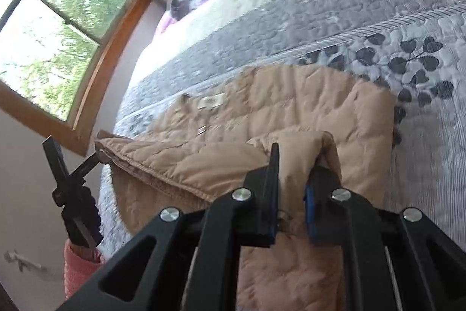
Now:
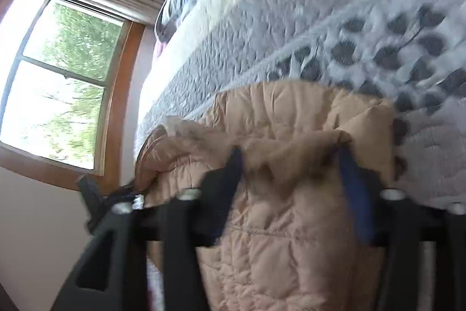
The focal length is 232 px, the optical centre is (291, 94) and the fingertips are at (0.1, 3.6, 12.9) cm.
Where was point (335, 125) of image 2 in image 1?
[355, 101]
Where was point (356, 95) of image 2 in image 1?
[372, 84]
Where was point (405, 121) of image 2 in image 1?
[403, 108]
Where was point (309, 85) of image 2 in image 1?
[337, 72]
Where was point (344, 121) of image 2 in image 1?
[361, 98]
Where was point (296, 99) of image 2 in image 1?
[325, 79]
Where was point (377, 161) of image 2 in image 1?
[381, 131]
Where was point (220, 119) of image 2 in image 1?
[245, 89]
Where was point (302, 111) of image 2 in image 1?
[328, 88]
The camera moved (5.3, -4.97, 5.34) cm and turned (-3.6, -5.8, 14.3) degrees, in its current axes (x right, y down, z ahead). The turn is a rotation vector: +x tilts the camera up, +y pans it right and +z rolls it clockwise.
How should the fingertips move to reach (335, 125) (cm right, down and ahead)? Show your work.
Match in image 1: (355, 101)
Lens distortion: small
Without the rotation = (355, 101) rotated by (3.6, 5.8, -14.3) degrees = (379, 67)
Parallax in y = 67 - 125 = -58 px
Pixels from centre = 67 - 94 = -27 px
Depth = (focal length * move down - pixels from centre * move ahead) / parallax = (232 * (-4.97) - (-27) * 5.34) / (-58) = (-1153.04 - (-144.18)) / (-58) = -1008.86 / (-58) = 17.4 cm
Right of the camera = (x - centre x) * depth / focal length = (335 - 291) * 17.4 / 232 = 3.3 cm
Down from the camera = (y - centre y) * depth / focal length = (125 - 94) * 17.4 / 232 = 2.3 cm
Offset = (right, down, depth) - fingertips = (3.3, 2.3, 17.4) - (0.1, 3.6, 12.9) = (3.2, -1.3, 4.5) cm
Would the fingertips close on that exact spot? no
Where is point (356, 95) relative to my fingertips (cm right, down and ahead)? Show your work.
Match in image 1: (372, 84)
Lens distortion: small
Without the rotation = (372, 84) rotated by (3.6, 5.8, -14.3) degrees = (393, 45)
Parallax in y = 45 - 95 = -50 px
Pixels from centre = 45 - 94 = -49 px
Depth = (focal length * move down - pixels from centre * move ahead) / parallax = (232 * (-4.97) - (-49) * 5.34) / (-50) = (-1153.04 - (-261.66)) / (-50) = -891.38 / (-50) = 17.8 cm
Right of the camera ~ 5.2 cm
Down from the camera ~ 0.1 cm
Offset = (right, down, depth) - fingertips = (5.2, 0.1, 17.8) - (0.1, 3.6, 12.9) = (5.1, -3.5, 4.9) cm
Would the fingertips close on that exact spot? no
